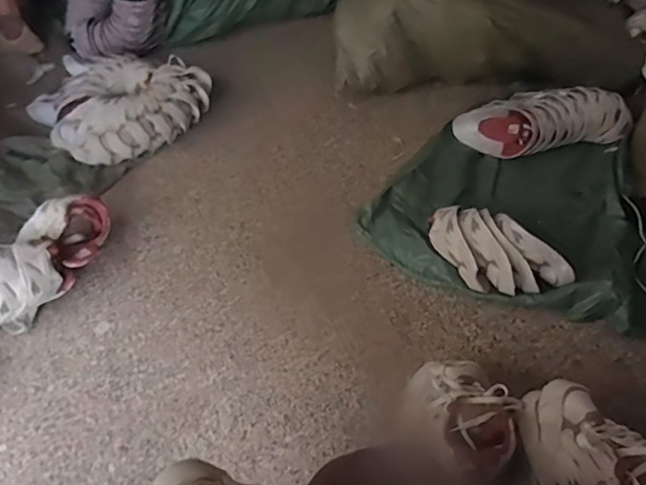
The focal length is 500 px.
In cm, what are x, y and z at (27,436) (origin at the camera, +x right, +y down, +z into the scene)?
(-56.2, 37.1, 97.9)

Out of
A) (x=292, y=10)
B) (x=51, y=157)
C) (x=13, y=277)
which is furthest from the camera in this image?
(x=292, y=10)

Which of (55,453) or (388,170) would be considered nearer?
(55,453)

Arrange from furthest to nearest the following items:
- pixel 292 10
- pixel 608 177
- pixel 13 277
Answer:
1. pixel 292 10
2. pixel 608 177
3. pixel 13 277

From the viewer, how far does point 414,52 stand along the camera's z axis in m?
1.514

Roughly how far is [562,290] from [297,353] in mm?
571

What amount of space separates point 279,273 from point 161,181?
0.493m

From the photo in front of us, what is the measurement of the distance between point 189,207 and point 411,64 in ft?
2.584

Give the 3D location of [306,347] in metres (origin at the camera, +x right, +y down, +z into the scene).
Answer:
(-0.032, 0.224, 1.067)

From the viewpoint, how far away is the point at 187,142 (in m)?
1.562

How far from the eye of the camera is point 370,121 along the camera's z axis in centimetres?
156.1

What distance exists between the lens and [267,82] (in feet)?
5.642

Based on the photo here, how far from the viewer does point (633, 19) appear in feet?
4.973

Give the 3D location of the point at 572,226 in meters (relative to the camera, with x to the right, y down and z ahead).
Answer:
(0.589, -0.039, 1.156)

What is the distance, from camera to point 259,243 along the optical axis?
1268 millimetres

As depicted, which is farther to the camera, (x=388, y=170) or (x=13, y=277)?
(x=388, y=170)

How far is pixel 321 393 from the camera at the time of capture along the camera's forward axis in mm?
996

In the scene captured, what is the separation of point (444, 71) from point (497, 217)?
0.661m

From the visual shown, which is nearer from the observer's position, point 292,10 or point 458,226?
point 458,226

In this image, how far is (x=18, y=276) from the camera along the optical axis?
3.492ft

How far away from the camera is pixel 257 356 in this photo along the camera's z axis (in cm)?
106.0

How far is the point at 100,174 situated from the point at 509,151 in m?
1.164

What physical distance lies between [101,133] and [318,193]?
2.111 feet
